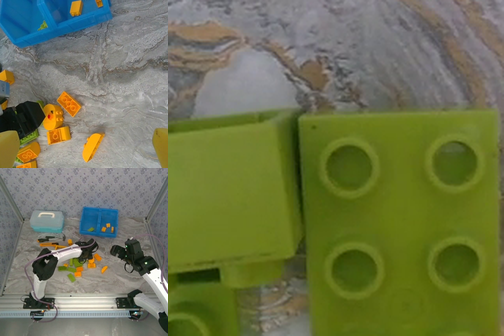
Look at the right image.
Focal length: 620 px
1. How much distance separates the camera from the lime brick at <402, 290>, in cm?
Looks like 10.0 cm.
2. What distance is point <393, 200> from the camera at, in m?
Close to 0.097 m.
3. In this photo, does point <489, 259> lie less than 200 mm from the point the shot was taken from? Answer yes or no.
Yes
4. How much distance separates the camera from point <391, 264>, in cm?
Close to 9.9 cm.
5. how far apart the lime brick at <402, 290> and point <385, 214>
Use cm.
My estimate is 1.3 cm.
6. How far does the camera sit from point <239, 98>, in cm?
The depth is 11.7 cm.
